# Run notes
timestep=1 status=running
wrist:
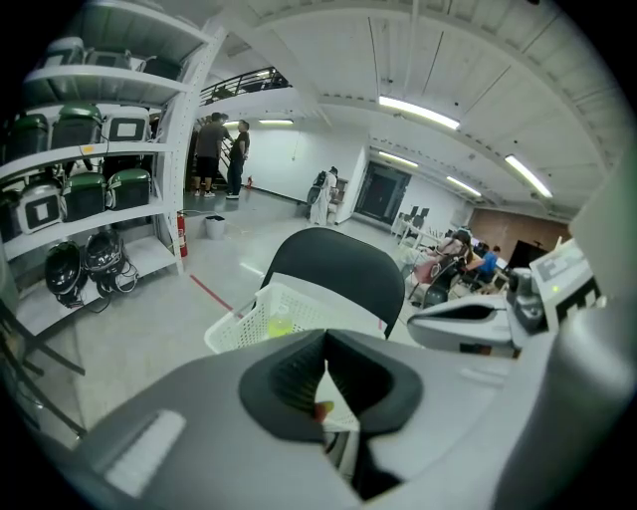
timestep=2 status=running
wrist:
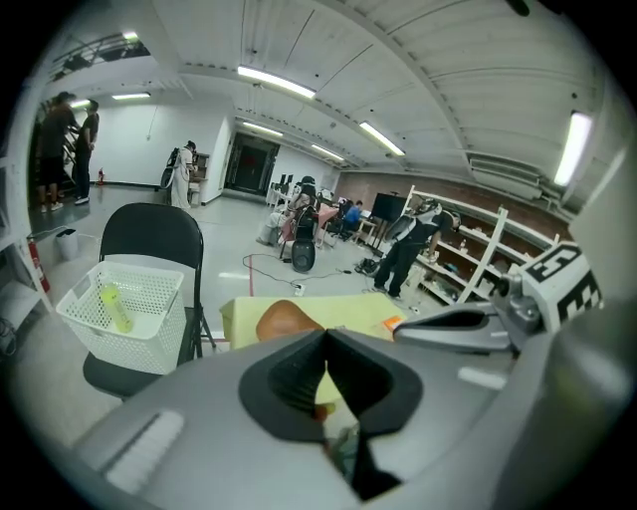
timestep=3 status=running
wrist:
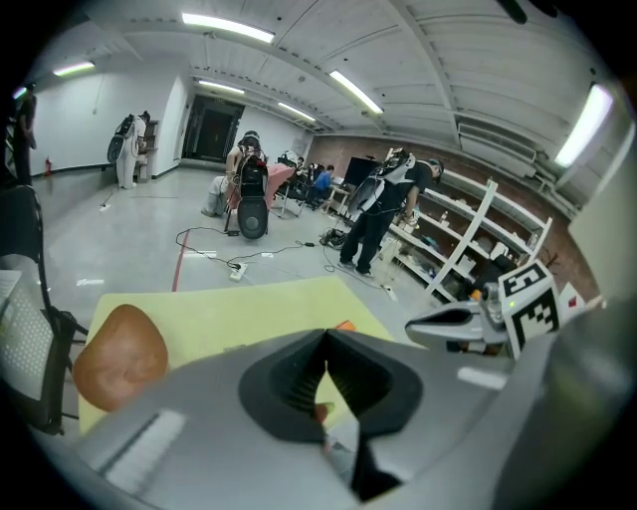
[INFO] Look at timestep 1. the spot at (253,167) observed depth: 4.45m.
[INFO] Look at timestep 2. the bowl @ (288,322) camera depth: 0.54m.
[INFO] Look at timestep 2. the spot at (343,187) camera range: 6.08m.
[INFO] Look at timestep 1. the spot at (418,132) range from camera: 2.50m.
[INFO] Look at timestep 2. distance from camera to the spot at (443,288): 2.49m.
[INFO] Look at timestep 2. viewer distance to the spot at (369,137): 2.91m.
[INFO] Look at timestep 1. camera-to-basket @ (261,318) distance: 0.40m.
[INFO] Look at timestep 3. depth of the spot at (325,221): 3.26m.
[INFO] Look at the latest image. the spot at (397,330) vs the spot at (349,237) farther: The spot at (349,237).
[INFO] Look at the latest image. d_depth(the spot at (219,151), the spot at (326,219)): 0.98m.
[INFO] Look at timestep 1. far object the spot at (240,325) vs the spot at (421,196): The spot at (421,196).
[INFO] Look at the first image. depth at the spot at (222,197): 2.57m.
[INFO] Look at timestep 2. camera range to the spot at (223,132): 2.86m.
